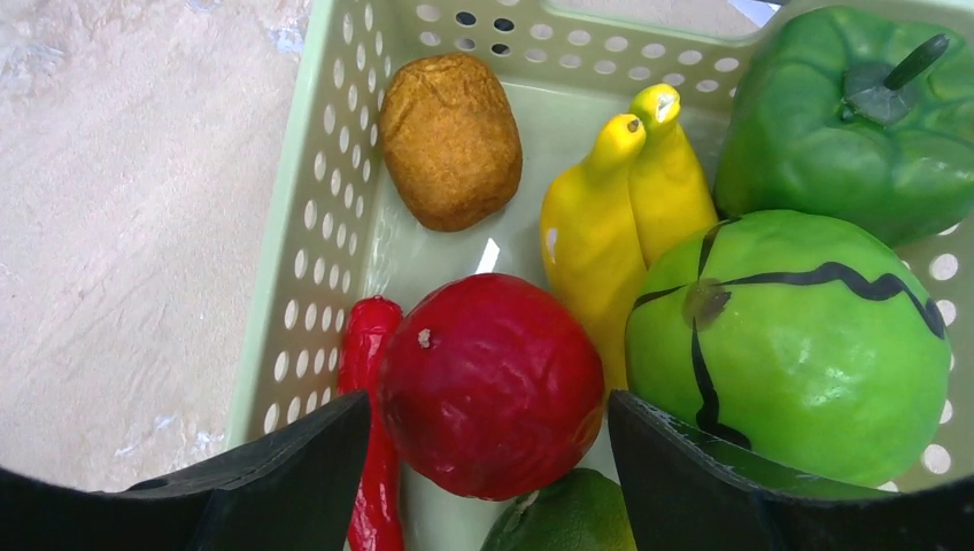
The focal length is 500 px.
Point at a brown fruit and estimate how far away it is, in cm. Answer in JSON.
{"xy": [448, 126], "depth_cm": 17.5}
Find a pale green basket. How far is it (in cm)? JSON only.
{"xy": [349, 249], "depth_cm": 18.6}
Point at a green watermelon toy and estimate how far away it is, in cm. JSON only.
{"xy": [789, 343], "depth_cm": 10.8}
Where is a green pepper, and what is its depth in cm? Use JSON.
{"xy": [850, 140], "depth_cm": 13.5}
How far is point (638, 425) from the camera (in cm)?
12.0
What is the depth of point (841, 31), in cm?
14.6
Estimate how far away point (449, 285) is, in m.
0.161
